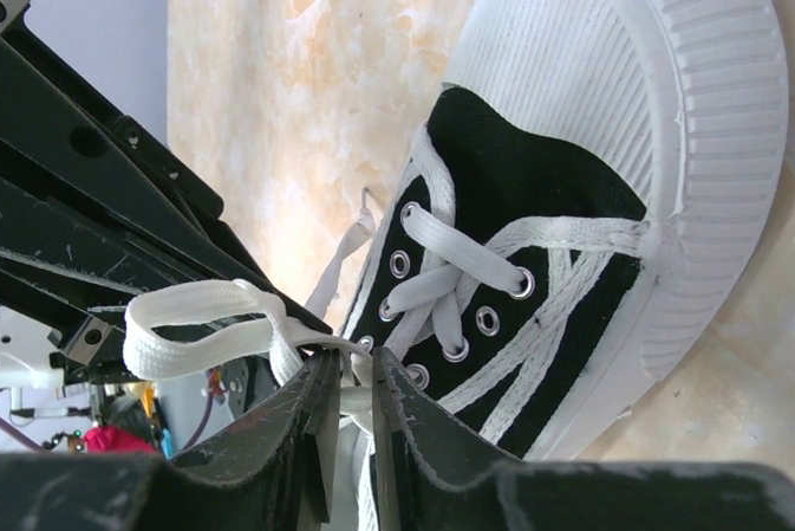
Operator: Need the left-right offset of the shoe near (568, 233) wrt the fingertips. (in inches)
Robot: Right by 2.1 inches.
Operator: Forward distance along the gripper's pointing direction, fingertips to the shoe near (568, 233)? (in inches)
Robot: 0.2 inches.
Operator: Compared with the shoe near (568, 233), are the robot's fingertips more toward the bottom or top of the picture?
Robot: Bottom.
